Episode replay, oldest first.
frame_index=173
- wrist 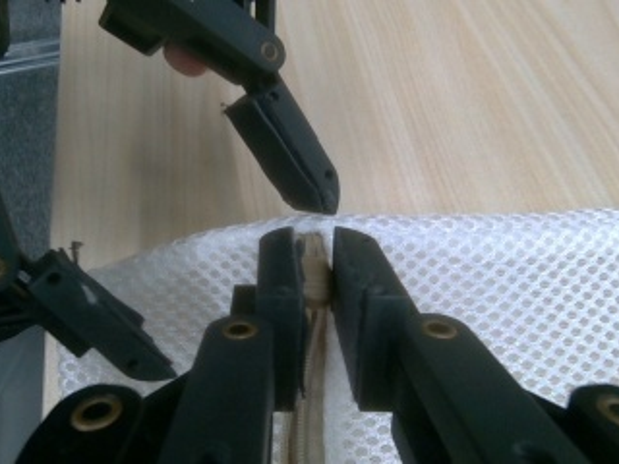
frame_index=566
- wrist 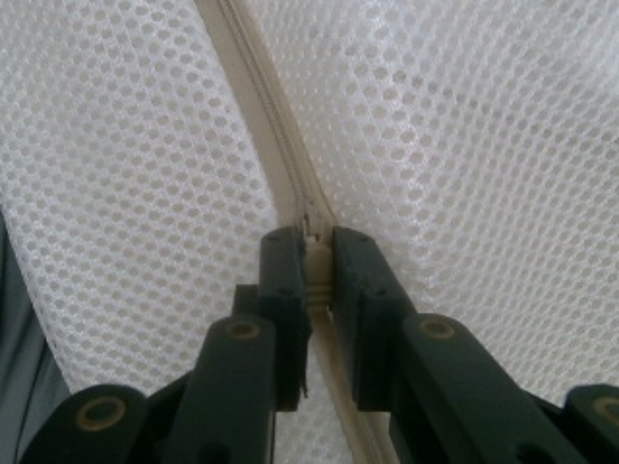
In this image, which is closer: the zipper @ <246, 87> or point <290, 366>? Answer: Point <290, 366>
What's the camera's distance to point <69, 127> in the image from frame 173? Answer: 6.9 inches
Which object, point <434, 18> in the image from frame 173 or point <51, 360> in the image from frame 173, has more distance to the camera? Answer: Point <434, 18> in the image from frame 173
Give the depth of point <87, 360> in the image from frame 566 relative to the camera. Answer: 4.1 inches
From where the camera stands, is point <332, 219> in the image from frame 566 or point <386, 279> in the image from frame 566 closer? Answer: Point <386, 279> in the image from frame 566
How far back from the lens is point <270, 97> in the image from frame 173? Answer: 4.7 inches
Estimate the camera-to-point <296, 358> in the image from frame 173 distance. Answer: 3.0 inches
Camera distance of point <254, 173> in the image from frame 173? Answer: 6.5 inches
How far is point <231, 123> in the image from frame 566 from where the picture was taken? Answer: 3.8 inches
